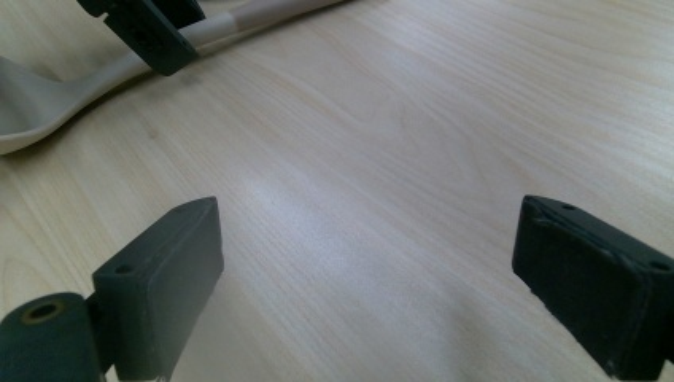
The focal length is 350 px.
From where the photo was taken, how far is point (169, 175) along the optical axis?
0.17 m

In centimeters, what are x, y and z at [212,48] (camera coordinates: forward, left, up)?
(21.8, 7.9, 9.0)

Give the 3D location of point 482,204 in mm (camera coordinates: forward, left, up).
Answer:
(146, -62, -6)

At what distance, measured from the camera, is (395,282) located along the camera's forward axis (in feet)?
0.43

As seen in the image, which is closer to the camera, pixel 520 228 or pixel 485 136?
pixel 520 228

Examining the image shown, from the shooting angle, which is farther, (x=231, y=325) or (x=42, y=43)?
(x=42, y=43)

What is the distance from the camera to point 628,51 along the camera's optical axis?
0.614ft

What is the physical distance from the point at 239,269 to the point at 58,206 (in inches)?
3.96

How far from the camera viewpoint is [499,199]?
5.76 inches

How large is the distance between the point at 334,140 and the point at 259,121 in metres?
0.04

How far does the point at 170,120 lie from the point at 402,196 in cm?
13.1

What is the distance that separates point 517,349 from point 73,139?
0.758 feet

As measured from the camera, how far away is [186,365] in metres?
0.12

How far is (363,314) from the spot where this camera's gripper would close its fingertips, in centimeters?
4.1

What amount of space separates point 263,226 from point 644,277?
0.12 metres

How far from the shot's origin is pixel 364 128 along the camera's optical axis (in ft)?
0.57

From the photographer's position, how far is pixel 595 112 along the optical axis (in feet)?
0.55

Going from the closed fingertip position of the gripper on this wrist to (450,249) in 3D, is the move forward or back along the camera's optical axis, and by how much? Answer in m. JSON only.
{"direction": "forward", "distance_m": 0.024}

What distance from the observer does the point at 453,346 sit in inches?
4.67

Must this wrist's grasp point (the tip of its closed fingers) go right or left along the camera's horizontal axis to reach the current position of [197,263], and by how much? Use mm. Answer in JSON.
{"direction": "left", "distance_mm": 42}

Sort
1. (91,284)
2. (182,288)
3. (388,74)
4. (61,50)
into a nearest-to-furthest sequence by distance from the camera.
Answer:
(182,288) → (91,284) → (388,74) → (61,50)

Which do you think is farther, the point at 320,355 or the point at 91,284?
the point at 91,284

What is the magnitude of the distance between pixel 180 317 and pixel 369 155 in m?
0.11

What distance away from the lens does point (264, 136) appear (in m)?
0.18

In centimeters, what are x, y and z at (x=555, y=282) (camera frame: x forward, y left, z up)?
(8.2, -5.2, -2.2)

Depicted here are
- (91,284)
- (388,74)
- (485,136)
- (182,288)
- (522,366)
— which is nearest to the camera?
(182,288)

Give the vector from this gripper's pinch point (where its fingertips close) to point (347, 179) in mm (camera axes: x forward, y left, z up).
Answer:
(46, 4, 12)
